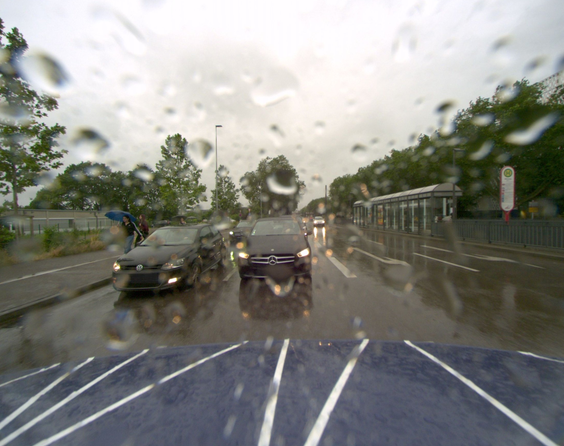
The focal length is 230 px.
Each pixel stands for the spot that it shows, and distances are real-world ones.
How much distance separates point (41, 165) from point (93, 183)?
60.3 metres

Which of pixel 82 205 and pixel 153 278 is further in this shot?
pixel 82 205

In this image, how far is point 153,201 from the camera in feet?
193

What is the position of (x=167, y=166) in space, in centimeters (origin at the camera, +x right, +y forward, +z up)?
(-936, 1944, 460)

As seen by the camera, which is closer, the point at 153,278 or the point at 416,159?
the point at 153,278

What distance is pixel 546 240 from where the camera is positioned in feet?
24.2

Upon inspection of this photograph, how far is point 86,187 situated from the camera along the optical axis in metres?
58.1

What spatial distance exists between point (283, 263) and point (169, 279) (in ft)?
7.41

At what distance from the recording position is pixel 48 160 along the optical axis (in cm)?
917

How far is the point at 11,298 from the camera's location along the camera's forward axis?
501 centimetres

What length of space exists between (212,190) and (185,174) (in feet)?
38.1

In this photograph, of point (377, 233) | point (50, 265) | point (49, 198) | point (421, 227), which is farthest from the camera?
point (49, 198)

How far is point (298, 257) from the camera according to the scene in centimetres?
530

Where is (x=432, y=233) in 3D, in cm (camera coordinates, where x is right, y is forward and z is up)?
(877, 1335, -62)

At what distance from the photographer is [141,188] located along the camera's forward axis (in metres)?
58.8

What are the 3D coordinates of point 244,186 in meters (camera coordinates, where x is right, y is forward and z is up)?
(-10.12, 64.89, 9.95)

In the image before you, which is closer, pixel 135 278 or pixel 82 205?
pixel 135 278

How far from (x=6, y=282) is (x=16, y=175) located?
577cm

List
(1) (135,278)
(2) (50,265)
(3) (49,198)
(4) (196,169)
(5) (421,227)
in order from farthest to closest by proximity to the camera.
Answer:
(3) (49,198) > (4) (196,169) > (5) (421,227) > (2) (50,265) > (1) (135,278)

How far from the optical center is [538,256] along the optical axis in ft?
23.6

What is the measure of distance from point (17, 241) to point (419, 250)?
612 inches

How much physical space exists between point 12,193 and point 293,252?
10660 millimetres

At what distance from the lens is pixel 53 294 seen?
5278 mm
